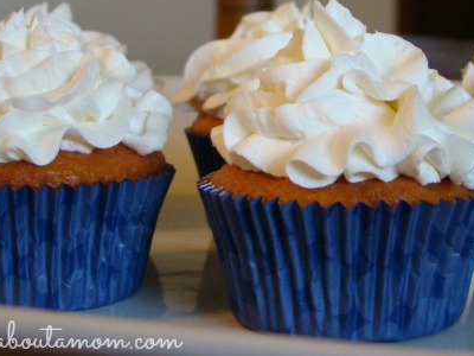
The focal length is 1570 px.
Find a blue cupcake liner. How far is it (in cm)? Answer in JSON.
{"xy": [347, 264], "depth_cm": 35.6}
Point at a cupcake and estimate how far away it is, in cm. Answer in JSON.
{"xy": [350, 188], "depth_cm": 35.9}
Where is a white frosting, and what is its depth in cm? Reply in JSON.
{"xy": [354, 112], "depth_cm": 37.1}
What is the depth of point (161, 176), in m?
0.42
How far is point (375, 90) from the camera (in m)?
0.37
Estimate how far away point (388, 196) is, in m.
0.36
